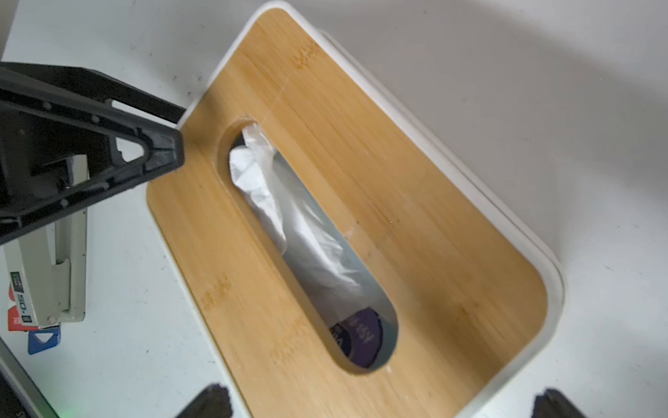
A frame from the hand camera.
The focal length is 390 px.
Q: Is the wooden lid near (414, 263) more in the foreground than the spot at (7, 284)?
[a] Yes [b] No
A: [a] Yes
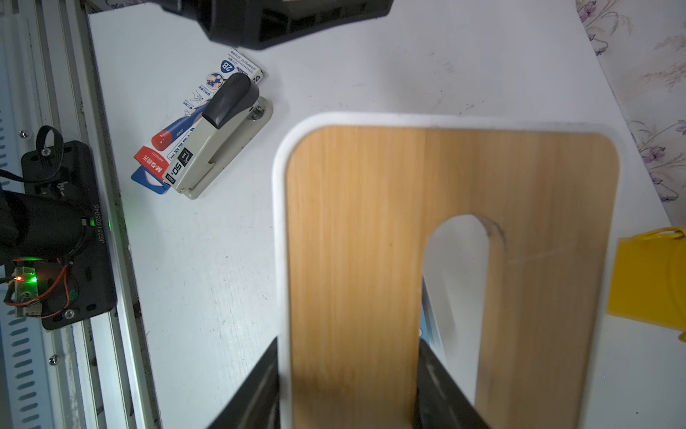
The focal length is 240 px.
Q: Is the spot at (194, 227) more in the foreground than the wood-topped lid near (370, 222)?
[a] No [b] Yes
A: [a] No
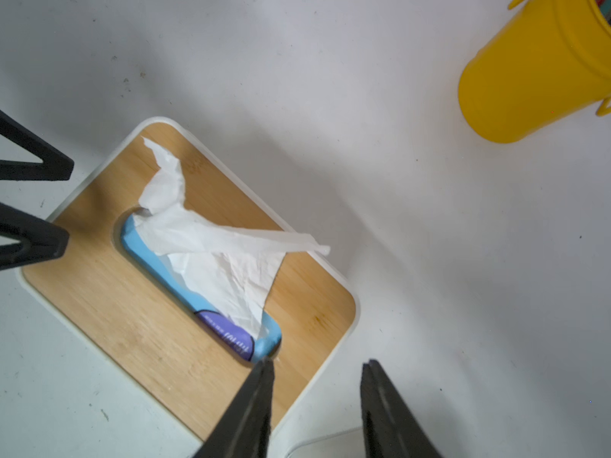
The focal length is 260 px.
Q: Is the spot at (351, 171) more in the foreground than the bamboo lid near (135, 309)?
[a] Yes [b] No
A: [b] No
